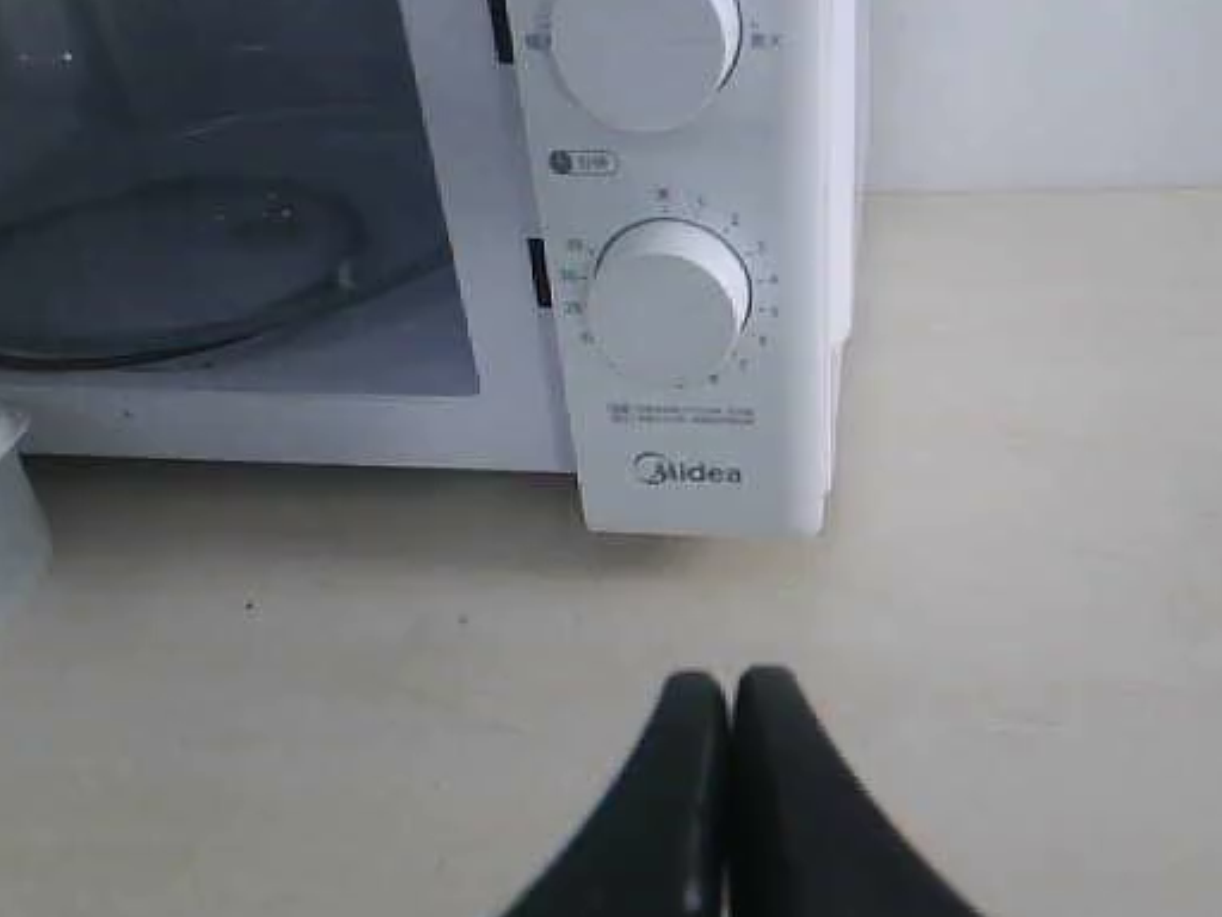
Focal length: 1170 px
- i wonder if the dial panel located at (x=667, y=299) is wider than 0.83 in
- Yes
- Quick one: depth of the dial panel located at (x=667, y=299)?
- 13.1 in
